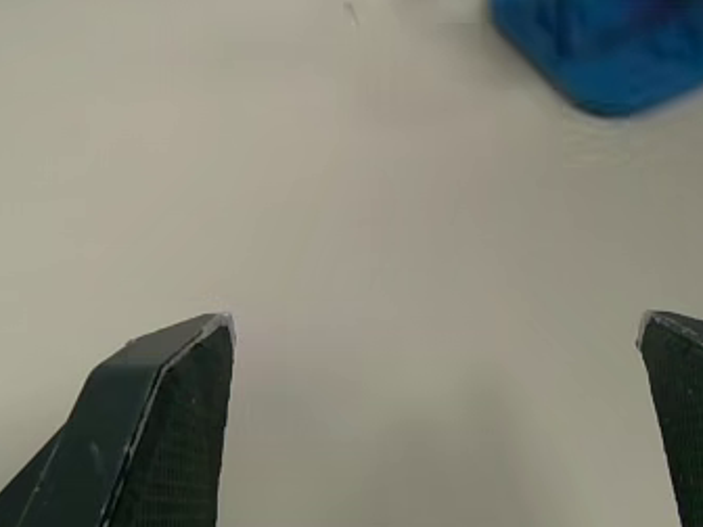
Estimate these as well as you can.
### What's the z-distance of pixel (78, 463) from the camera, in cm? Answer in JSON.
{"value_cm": 6.7}

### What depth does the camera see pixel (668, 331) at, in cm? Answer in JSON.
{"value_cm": 9.6}

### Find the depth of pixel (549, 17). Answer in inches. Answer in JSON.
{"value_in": 9.0}

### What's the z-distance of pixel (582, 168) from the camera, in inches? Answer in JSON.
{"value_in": 8.2}

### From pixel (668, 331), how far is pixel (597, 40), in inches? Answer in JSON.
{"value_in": 5.8}

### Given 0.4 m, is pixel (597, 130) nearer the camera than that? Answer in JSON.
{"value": true}

